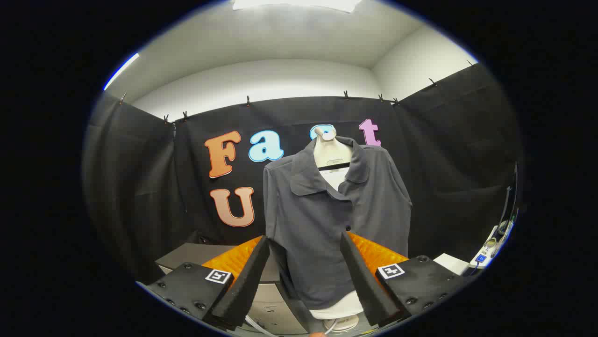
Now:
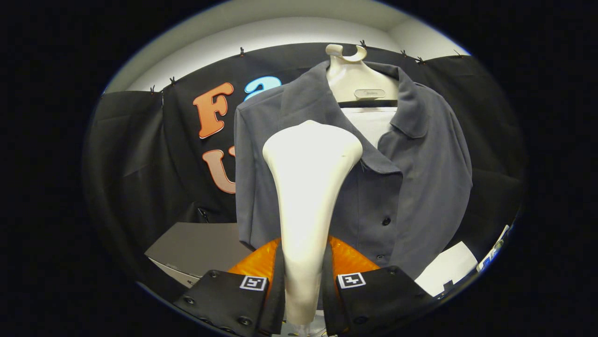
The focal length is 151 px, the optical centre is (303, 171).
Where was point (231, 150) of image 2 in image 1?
[236, 191]
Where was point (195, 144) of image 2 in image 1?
[203, 181]
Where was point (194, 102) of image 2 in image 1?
[206, 143]
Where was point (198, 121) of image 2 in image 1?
[208, 161]
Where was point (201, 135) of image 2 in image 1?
[211, 175]
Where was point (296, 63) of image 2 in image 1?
[291, 119]
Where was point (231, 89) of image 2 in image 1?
[239, 138]
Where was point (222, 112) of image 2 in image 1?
[231, 158]
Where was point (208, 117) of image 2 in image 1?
[218, 160]
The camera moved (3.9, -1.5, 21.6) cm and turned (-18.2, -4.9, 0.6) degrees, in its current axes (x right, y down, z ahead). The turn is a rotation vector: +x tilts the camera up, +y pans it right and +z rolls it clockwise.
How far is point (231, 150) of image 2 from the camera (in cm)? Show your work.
In image 1: (236, 191)
Lens distortion: too large to triangulate
Depth by eye ≈ 82.3 cm
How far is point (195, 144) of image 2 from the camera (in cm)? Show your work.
In image 1: (203, 181)
Lens distortion: too large to triangulate
Depth by eye ≈ 77.0 cm
